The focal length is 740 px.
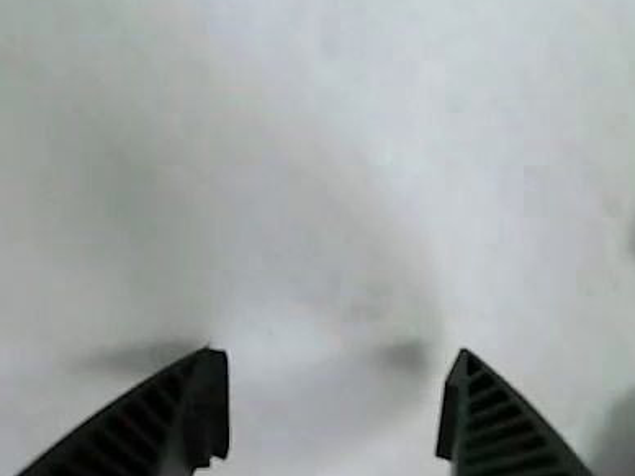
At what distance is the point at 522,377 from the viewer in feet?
0.483

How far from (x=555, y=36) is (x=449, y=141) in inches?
0.99

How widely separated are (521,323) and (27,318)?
0.093m

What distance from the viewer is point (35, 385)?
0.438 feet

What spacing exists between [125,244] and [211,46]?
0.038m

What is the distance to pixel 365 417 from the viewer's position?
14.4 centimetres

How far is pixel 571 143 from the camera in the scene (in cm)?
13.9

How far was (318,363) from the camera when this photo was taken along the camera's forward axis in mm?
140

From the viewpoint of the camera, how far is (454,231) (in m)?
0.139

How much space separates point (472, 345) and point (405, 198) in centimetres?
3.2

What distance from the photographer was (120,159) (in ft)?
0.416

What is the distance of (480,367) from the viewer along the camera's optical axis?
4.88 inches

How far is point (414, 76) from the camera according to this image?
0.433 feet

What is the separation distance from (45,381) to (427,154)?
3.22 inches

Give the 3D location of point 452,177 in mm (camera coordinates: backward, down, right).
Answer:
(-137, -11, 24)

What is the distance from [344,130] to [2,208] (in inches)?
2.42

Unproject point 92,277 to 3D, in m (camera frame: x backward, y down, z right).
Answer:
(-0.130, 0.007, -0.041)

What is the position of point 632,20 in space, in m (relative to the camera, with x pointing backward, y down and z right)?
(-0.136, -0.038, 0.055)
